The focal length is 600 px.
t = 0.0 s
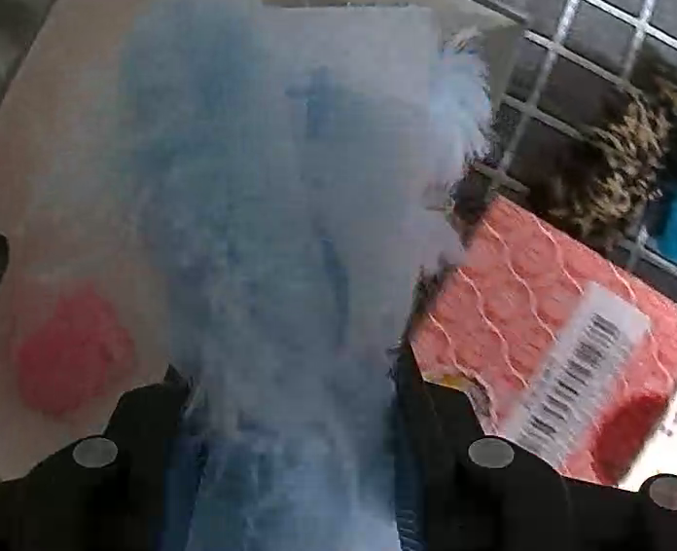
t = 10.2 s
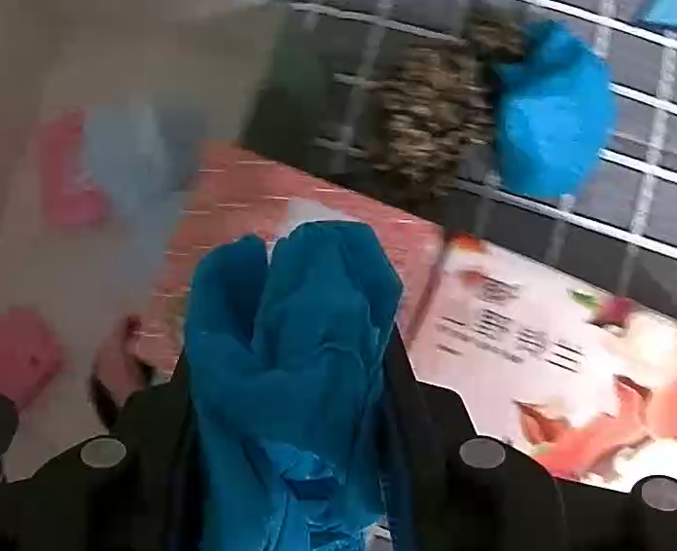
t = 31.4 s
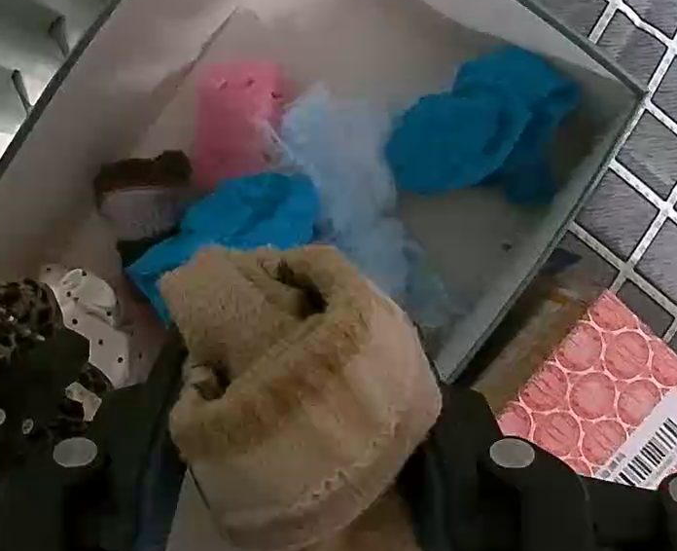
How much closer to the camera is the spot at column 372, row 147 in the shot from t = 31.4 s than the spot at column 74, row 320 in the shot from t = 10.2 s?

3.3 inches

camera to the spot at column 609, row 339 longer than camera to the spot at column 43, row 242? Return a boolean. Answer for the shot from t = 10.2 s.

false

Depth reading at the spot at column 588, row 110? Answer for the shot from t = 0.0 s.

11.4 inches

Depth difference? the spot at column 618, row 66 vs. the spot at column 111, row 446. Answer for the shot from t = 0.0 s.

8.1 inches

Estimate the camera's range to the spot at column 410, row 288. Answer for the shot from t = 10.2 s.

7.0 inches

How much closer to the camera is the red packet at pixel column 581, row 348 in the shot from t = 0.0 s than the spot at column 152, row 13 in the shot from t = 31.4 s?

3.7 inches

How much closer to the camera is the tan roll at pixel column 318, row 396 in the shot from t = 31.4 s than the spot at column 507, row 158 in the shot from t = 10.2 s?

7.6 inches

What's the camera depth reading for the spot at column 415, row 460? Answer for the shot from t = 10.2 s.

3.2 inches

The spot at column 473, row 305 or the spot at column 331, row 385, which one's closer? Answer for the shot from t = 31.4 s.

the spot at column 331, row 385

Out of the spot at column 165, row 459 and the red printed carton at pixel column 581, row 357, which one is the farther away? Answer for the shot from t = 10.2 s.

the red printed carton at pixel column 581, row 357

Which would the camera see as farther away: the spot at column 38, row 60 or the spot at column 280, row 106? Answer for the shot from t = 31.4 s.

the spot at column 38, row 60

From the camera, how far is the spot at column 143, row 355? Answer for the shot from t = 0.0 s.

12.2 inches

